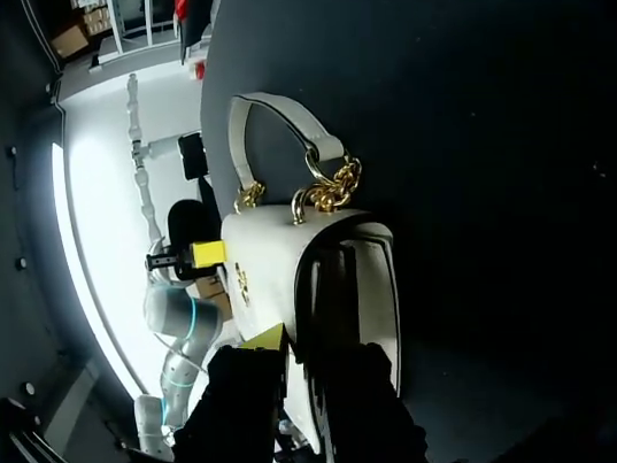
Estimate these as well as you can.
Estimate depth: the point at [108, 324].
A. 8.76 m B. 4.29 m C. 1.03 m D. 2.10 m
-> D
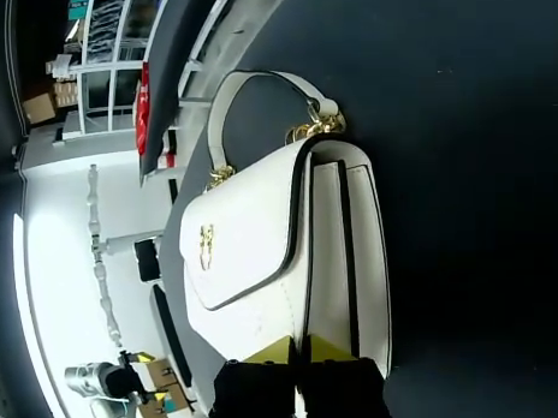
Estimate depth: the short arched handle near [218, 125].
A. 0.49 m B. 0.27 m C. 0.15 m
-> B
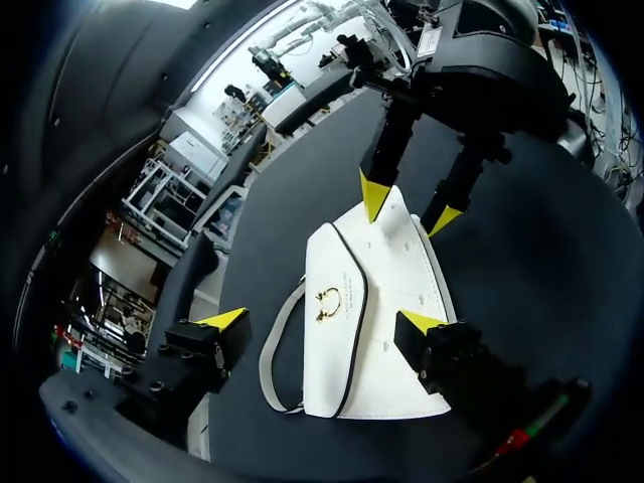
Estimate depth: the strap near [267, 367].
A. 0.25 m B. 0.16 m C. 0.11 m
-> A
